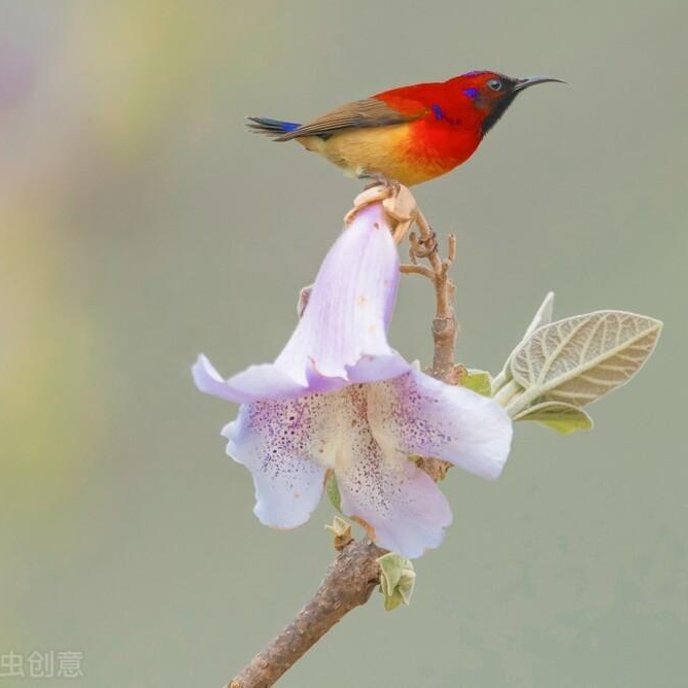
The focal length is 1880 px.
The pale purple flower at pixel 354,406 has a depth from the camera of 60.4 centimetres.
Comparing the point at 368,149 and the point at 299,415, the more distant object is the point at 368,149.
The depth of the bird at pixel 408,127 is 68.3 centimetres.
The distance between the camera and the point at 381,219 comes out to 63.3 centimetres.
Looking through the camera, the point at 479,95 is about 69.0 centimetres away.
